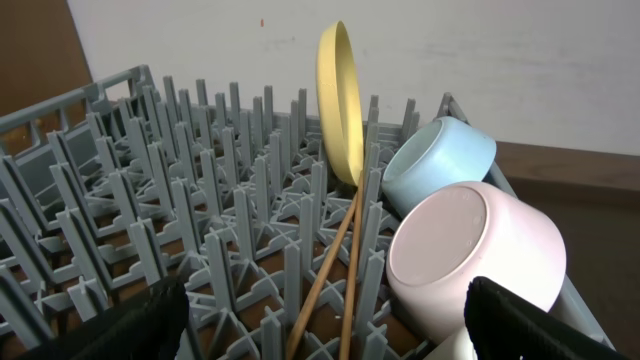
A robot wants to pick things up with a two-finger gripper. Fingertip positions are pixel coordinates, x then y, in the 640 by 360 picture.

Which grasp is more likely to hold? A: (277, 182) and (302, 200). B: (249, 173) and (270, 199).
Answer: B

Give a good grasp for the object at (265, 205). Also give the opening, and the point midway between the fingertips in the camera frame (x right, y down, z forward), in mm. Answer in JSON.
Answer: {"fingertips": [[242, 189], [280, 181]], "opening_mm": 39, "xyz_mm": [-60, 4, 324]}

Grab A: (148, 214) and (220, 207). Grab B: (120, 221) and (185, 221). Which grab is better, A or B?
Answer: A

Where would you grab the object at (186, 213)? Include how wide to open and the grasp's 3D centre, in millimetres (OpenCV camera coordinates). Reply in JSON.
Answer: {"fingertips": [[149, 221], [218, 203]], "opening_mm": 56, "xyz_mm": [-116, 27, 274]}

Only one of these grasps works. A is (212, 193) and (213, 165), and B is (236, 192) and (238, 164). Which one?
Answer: A

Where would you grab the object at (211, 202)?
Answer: [[185, 171], [235, 185]]

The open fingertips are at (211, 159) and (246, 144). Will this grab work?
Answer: Yes

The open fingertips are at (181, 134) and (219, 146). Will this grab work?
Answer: No

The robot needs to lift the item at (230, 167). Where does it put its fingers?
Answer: [[214, 152], [245, 151]]

